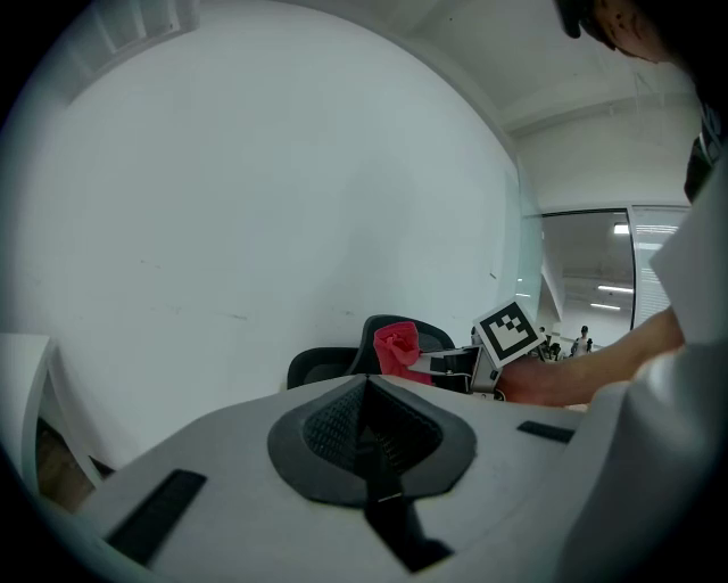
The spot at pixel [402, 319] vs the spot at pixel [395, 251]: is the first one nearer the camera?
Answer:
Yes
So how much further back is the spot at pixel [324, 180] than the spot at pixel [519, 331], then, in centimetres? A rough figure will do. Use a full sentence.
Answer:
How much farther the spot at pixel [324, 180] is than the spot at pixel [519, 331] from the camera: 25 cm.
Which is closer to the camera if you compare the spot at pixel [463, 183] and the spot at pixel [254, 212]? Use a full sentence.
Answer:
The nearer to the camera, of the spot at pixel [463, 183] and the spot at pixel [254, 212], is the spot at pixel [254, 212].
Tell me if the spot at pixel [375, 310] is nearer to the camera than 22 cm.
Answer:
No
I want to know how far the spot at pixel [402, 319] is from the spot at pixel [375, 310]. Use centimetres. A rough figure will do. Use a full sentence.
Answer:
The actual distance between the spot at pixel [402, 319] and the spot at pixel [375, 310] is close to 10 cm.
